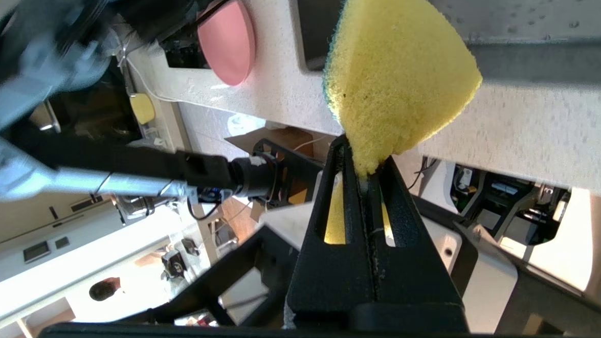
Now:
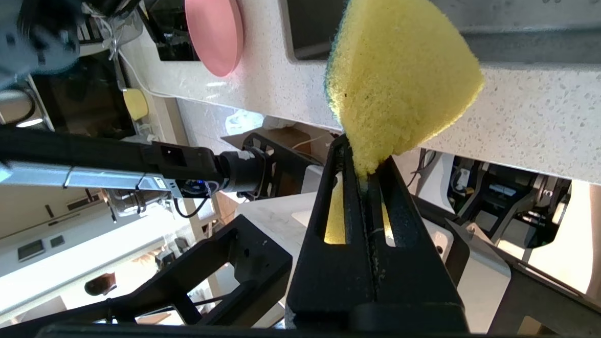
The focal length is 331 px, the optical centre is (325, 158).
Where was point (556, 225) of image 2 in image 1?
[557, 222]
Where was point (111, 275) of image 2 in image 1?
[117, 279]
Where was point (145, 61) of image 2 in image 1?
[152, 67]
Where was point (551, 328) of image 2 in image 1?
[556, 326]
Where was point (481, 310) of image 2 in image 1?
[487, 310]
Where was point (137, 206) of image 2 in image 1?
[146, 209]
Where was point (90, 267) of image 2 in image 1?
[94, 268]
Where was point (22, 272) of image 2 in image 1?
[27, 274]
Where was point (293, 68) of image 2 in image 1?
[305, 79]
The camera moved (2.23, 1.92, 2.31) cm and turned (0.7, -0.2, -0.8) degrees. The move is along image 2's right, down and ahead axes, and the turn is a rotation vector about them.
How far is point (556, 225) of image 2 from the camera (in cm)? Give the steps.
In image 1: (557, 222)
Lens distortion: small
Corrected for the turn = (557, 222) rotated by (-0.7, 0.2, 0.8) degrees = (558, 230)
Shift in y = 230 - 225 = 5 px, too small to triangulate
Depth by eye: about 94.8 cm
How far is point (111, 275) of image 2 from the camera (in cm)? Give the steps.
In image 1: (117, 279)
Lens distortion: small
Corrected for the turn = (117, 279) rotated by (-0.7, 0.2, 0.8) degrees = (116, 280)
Shift in x = 116 - 111 = 5 px, too small to triangulate
Depth by eye: about 317.2 cm
